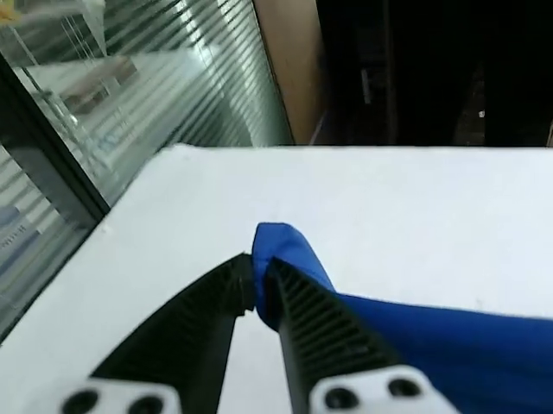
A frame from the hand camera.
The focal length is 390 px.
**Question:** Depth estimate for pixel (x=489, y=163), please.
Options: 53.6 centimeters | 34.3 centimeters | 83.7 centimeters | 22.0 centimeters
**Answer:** 53.6 centimeters

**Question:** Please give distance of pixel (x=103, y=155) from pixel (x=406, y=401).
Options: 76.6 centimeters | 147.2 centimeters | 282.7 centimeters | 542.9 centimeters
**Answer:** 76.6 centimeters

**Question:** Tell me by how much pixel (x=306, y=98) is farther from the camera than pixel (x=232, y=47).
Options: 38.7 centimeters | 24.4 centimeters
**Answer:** 38.7 centimeters

